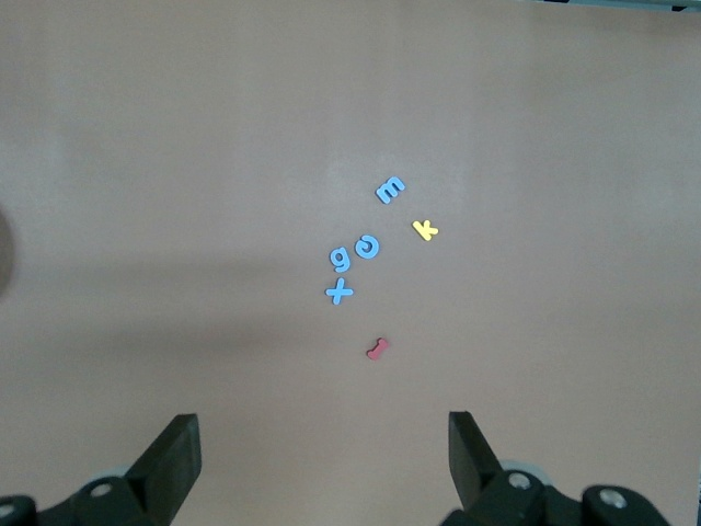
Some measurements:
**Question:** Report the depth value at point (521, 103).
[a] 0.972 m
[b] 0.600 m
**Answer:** [b]

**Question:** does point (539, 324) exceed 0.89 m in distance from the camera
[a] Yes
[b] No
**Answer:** [b]

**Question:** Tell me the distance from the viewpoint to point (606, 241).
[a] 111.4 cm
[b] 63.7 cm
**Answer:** [b]

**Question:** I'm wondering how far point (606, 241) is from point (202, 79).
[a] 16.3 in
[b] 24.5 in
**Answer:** [b]

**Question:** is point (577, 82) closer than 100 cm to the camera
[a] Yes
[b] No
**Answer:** [a]

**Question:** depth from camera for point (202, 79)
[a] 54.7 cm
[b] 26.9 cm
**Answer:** [a]

